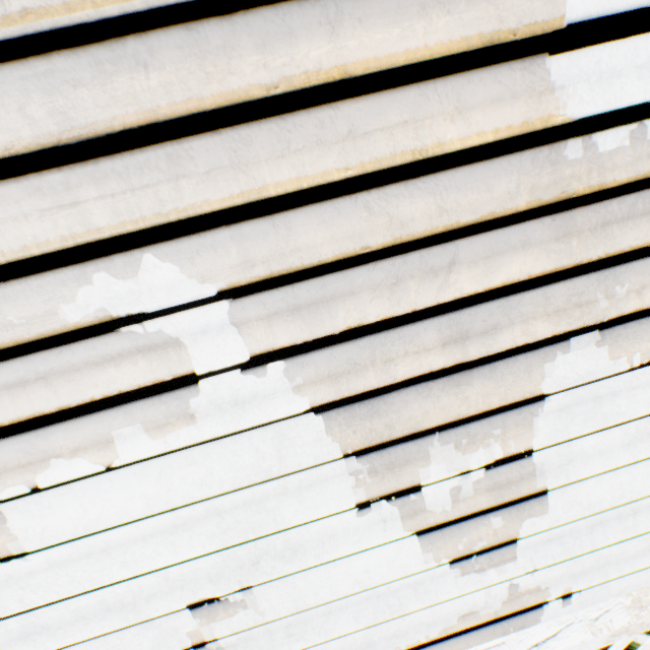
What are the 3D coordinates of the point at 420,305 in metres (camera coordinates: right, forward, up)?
(0.32, 1.09, 0.07)

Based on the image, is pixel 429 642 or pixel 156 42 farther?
pixel 429 642

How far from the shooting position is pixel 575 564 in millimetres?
1567

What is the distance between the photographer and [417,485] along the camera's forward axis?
4.26ft

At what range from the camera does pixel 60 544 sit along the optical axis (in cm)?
115

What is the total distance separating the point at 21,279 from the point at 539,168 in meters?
1.56

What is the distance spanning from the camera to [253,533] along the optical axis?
1.25 metres

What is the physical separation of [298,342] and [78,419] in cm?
74

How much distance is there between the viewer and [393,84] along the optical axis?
894 mm

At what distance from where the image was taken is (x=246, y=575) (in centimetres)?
130

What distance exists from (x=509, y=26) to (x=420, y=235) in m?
0.59

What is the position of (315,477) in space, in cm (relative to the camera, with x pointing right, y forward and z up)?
(-4, 122, -57)

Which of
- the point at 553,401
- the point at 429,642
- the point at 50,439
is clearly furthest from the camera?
the point at 429,642

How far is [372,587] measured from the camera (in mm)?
1422

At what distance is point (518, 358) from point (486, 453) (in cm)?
41

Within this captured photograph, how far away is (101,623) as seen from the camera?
1.27m

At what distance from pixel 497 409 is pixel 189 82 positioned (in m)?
1.44

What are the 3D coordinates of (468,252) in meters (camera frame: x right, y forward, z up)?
(0.47, 1.06, 0.24)

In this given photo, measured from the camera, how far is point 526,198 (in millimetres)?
1034

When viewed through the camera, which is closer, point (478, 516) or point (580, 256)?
point (580, 256)

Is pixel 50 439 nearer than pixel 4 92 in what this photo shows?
No

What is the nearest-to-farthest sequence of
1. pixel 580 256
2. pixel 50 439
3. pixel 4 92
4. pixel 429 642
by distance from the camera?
pixel 4 92
pixel 50 439
pixel 580 256
pixel 429 642

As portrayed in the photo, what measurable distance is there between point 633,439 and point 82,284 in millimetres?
2148
